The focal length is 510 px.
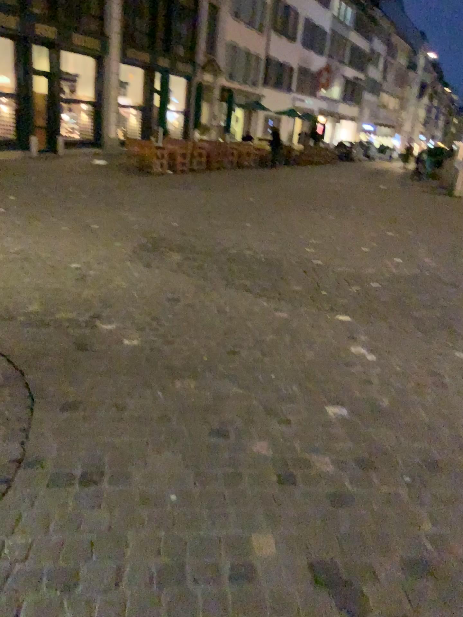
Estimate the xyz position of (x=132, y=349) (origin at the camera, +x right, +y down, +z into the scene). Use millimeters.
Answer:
(-568, 277, 2967)

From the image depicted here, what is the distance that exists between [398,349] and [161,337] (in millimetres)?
1487

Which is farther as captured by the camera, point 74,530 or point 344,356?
point 344,356

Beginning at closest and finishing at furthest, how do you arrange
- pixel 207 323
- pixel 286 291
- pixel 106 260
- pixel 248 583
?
pixel 248 583 < pixel 207 323 < pixel 286 291 < pixel 106 260

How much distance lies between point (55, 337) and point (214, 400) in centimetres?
116

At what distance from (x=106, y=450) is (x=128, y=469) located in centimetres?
15

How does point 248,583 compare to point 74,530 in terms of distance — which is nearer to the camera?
point 248,583

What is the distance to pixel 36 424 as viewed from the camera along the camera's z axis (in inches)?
86.1

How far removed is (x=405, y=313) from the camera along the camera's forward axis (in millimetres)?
3936

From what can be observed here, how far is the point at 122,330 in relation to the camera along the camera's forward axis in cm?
323

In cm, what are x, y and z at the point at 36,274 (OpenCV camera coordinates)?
(-163, -23, 428)

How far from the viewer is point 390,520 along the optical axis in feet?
5.87

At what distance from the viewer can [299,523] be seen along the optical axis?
174cm

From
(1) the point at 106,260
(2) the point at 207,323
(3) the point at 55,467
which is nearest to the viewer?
(3) the point at 55,467

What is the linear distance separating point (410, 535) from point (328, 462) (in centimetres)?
42

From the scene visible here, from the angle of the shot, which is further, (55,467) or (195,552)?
(55,467)

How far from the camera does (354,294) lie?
4.30 meters

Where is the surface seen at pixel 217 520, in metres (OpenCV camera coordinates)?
(-0.05, 0.74, 1.72)

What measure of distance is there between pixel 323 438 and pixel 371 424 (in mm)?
286

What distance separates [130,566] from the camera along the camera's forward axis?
4.94 feet

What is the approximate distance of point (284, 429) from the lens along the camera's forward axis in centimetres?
228

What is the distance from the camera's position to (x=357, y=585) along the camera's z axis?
150cm

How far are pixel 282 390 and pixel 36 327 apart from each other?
160 cm
